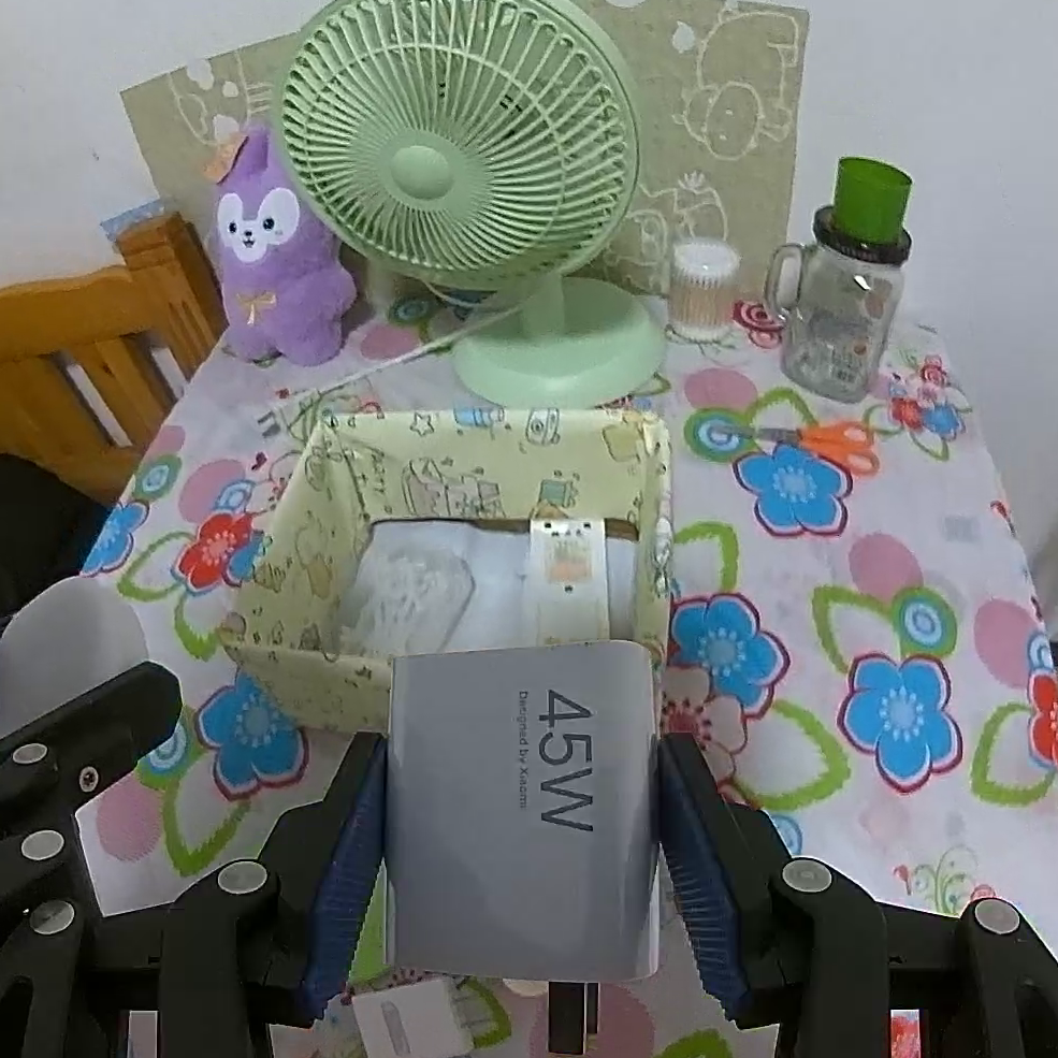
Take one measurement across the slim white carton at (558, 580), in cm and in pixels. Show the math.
Actual size ≈ 4.5 cm
Edges: (524, 583), (607, 577)
Size in pixels = √((607 − 524)² + (583 − 577)²) = 83 px
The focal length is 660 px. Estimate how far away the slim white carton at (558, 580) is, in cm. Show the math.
Distance from the camera = focal length × actual size ÷ size in pixels = 660 × 4.5 ÷ 83 = 35.8 cm
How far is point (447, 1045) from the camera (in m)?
0.237
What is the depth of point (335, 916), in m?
0.077
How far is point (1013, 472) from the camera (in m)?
0.643
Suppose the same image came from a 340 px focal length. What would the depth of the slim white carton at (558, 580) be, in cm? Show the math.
Distance from the camera = focal length × actual size ÷ size in pixels = 340 × 4.5 ÷ 83 = 18.4 cm
